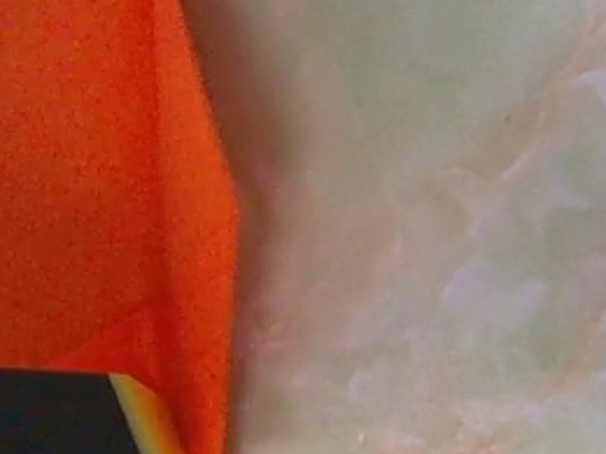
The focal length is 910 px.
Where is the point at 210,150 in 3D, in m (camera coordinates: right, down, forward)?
(-0.019, -0.015, 0.188)

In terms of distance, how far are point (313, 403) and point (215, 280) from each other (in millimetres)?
34

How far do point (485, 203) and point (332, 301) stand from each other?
39 mm

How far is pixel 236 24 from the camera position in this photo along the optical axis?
0.190 meters

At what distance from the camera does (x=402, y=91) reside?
16.2cm

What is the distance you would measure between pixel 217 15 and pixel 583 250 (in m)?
0.093

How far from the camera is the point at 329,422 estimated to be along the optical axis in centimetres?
17.8

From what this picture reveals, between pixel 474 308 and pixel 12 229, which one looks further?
pixel 12 229

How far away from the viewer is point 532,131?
0.478 feet

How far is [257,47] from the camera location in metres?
0.186

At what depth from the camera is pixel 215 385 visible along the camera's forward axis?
7.67 inches

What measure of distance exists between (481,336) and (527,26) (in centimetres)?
5.0

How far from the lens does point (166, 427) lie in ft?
0.601

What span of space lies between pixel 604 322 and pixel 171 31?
107 millimetres

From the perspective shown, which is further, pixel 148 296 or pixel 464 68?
pixel 148 296

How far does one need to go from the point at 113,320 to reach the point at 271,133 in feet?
0.197

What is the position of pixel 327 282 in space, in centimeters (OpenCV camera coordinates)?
(0.5, 1.1, 17.7)

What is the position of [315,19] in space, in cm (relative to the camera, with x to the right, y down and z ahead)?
(0.2, -3.8, 17.5)

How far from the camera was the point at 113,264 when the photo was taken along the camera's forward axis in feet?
0.679

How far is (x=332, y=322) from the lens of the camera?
17.6 cm
